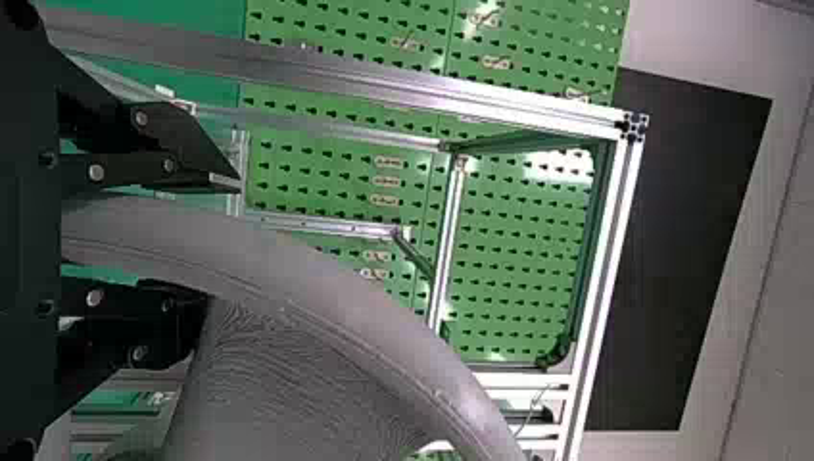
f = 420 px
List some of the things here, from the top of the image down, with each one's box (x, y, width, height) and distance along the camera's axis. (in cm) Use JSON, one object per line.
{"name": "green pegboard", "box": [242, 0, 386, 361], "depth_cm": 119.4}
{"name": "aluminum profile frame", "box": [40, 8, 609, 453], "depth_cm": 21.2}
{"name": "black rectangular panel", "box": [587, 69, 185, 361], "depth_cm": 133.9}
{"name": "aluminum profile frame", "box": [426, 154, 41, 180], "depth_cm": 64.8}

